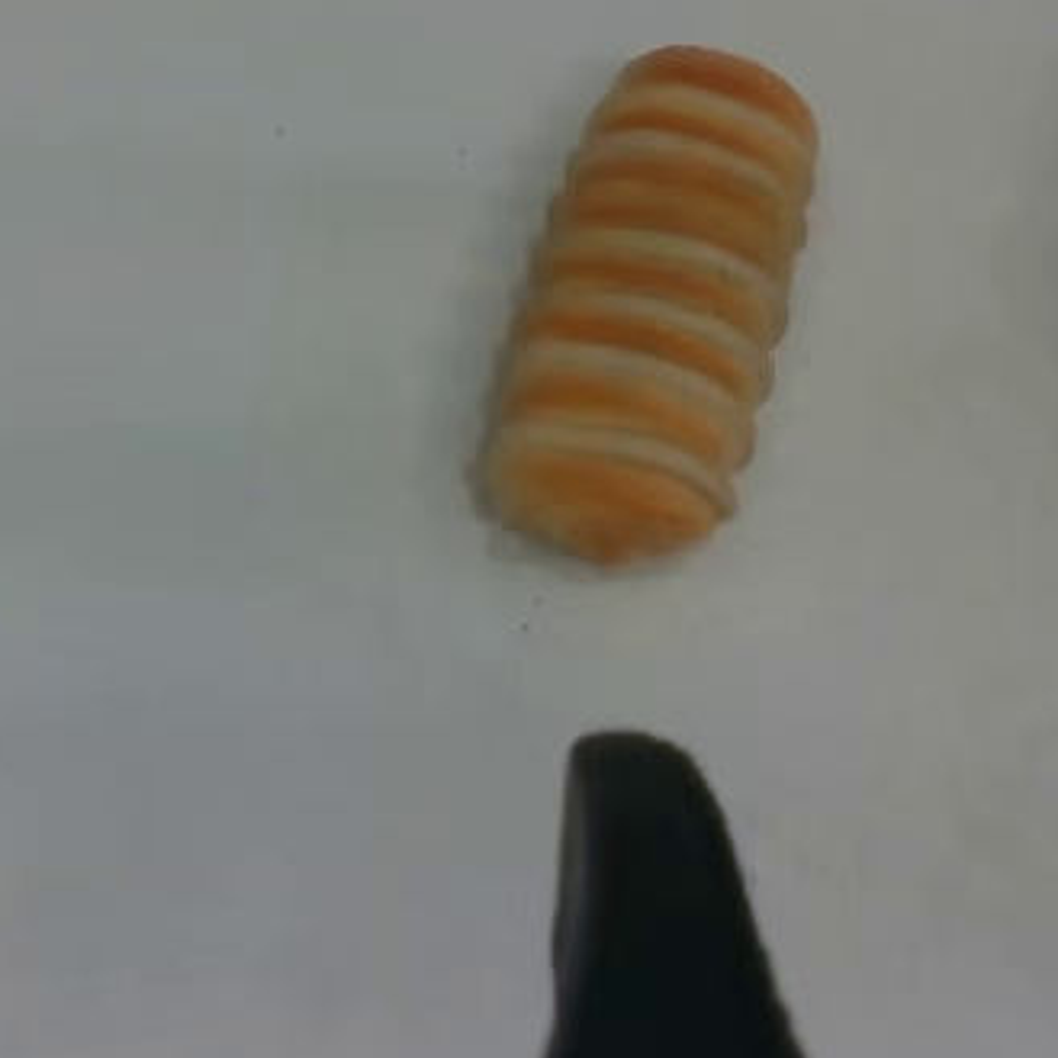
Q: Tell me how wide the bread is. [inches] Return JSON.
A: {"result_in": 2.6}
